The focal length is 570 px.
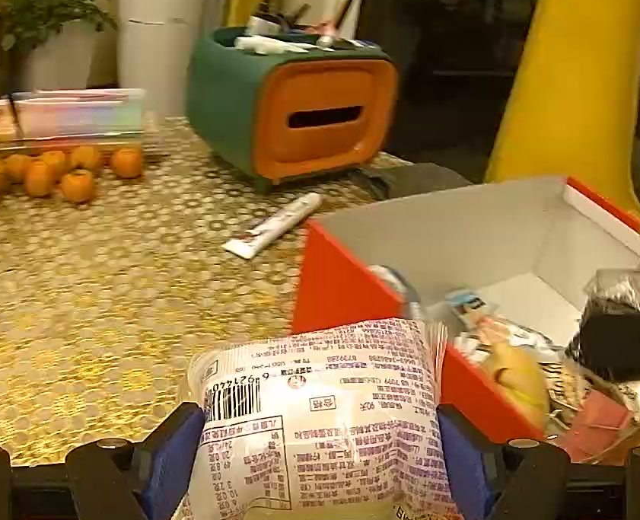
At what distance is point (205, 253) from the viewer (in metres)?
0.489

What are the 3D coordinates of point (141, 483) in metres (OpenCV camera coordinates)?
(-0.032, 0.040, 0.093)

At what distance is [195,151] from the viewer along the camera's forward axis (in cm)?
66.0

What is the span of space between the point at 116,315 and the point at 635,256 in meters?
0.424

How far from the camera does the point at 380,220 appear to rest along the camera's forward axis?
1.237ft

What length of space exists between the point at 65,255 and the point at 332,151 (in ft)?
0.987

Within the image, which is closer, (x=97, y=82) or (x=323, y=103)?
(x=323, y=103)

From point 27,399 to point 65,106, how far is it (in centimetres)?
37.5

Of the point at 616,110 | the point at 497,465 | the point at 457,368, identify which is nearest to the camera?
the point at 497,465

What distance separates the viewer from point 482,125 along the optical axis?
232.7 centimetres

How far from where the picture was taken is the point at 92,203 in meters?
0.532

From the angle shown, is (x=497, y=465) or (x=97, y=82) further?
(x=97, y=82)

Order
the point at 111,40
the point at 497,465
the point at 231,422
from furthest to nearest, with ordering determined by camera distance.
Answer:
the point at 111,40, the point at 231,422, the point at 497,465

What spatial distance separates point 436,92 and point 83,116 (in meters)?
1.810

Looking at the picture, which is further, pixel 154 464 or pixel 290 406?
pixel 290 406

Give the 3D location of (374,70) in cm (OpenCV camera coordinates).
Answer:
(5.8, -20.3, 58.5)

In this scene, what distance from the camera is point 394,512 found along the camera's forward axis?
12.7 cm

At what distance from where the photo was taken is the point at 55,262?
0.446 m

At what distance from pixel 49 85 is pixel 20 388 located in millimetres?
1513

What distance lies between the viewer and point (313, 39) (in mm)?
612

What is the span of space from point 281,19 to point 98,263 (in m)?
0.339

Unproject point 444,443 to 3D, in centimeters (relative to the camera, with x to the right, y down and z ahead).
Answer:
(2.9, 4.3, 12.6)

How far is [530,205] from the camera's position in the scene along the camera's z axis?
0.474 meters
